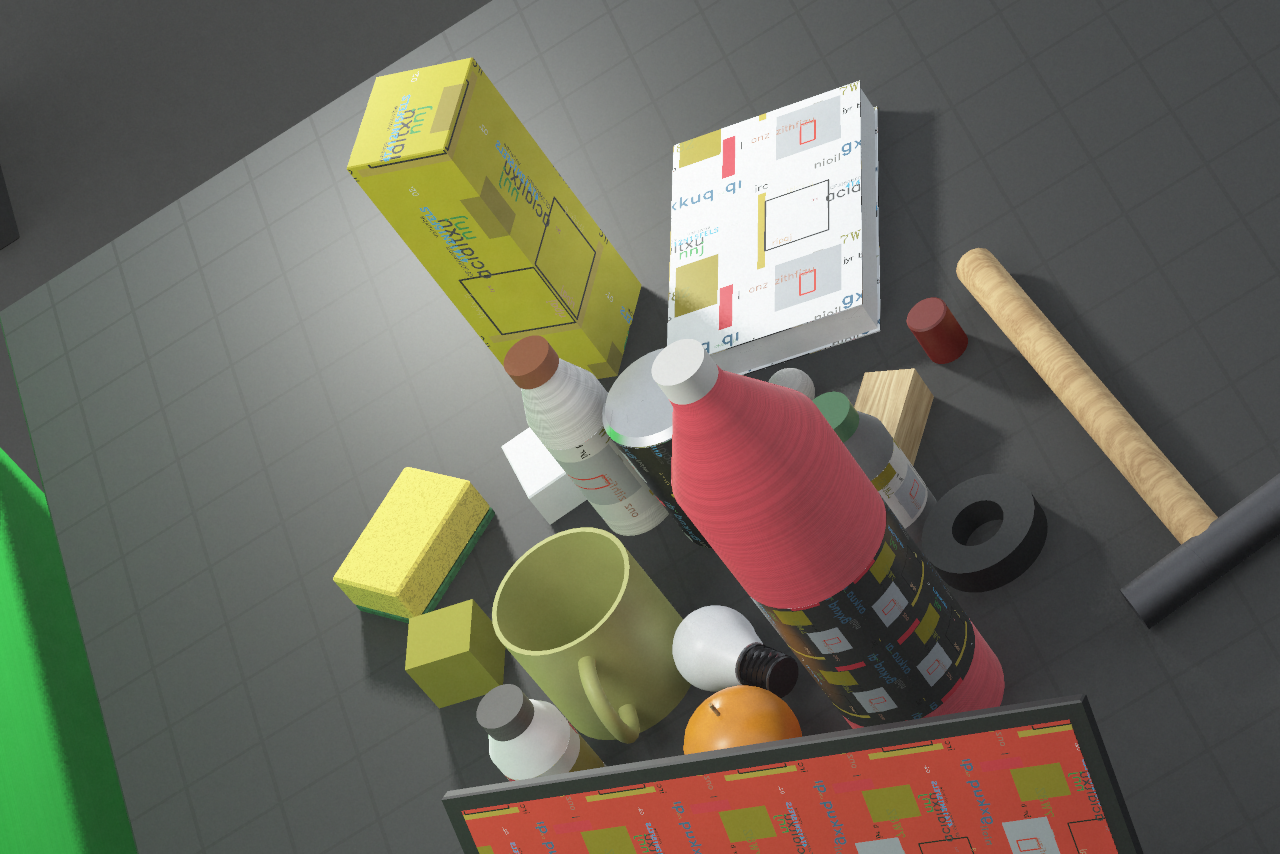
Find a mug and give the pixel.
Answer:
(579, 658)

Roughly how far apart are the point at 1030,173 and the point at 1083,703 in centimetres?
62.6

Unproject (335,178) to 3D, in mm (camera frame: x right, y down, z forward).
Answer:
(-211, -172, 2822)

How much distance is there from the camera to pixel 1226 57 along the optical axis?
2.47m

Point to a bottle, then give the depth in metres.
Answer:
(819,547), 2.107 metres

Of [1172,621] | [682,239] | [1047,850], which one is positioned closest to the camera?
[1047,850]

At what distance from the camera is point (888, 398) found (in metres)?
2.39

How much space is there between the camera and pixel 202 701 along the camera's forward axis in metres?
2.55

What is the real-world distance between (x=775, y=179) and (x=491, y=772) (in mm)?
431

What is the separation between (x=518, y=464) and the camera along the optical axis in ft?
8.22

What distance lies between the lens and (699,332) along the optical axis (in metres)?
2.50

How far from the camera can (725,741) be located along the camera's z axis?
2239 mm

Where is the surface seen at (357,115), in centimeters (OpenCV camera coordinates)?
(-19.8, -21.9, 285.5)

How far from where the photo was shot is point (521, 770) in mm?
2287

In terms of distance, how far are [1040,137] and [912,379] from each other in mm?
209

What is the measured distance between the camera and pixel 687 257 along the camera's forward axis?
100.52 inches

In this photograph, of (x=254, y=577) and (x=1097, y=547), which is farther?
(x=254, y=577)

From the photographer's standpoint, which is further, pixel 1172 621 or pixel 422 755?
pixel 422 755

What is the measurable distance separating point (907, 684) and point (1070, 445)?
0.22 metres
